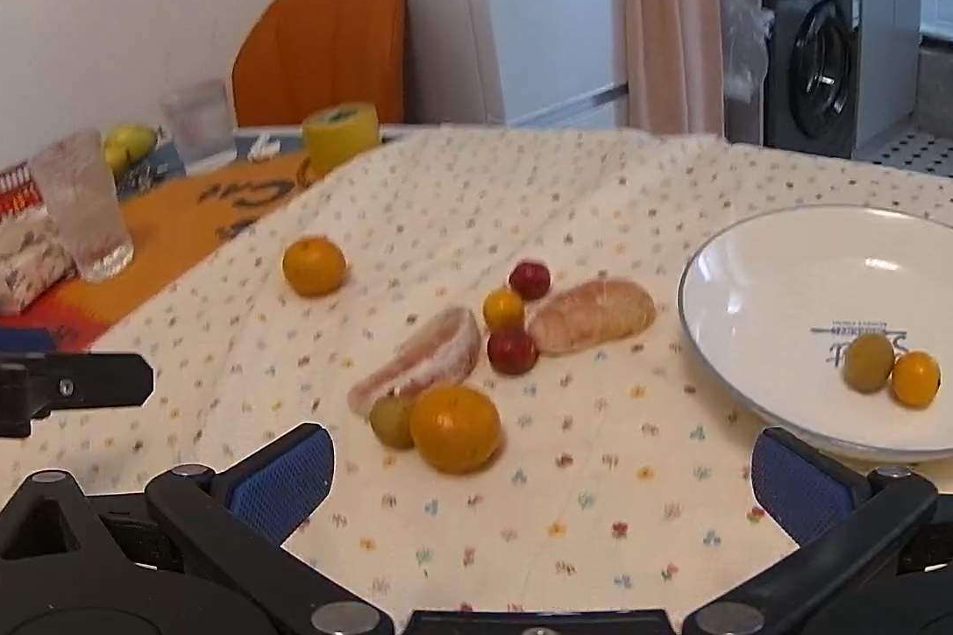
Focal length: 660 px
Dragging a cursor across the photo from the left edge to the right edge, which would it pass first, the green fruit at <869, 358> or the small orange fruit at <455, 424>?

the small orange fruit

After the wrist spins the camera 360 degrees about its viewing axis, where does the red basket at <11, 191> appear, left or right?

left

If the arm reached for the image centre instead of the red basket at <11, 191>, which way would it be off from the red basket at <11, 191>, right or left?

right

